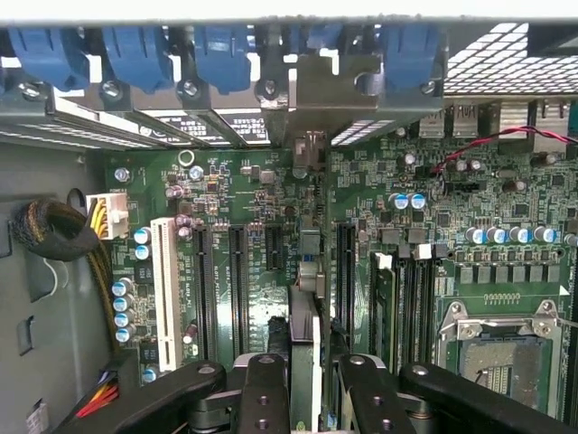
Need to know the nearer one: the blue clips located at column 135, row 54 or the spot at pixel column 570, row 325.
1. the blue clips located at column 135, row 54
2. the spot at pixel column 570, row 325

1.

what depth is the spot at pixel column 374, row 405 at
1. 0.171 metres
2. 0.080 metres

2.

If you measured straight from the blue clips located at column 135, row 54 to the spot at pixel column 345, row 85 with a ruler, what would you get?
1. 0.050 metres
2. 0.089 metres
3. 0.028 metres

1.

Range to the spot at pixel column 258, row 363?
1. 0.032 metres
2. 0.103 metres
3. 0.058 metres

2.

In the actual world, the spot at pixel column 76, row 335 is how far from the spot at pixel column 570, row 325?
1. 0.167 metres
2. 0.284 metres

2.

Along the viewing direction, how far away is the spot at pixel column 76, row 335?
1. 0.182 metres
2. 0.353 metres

1.

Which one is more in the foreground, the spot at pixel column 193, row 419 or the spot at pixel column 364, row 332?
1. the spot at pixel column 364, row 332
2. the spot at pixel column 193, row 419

2.

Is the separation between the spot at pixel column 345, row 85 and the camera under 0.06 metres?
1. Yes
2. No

2.

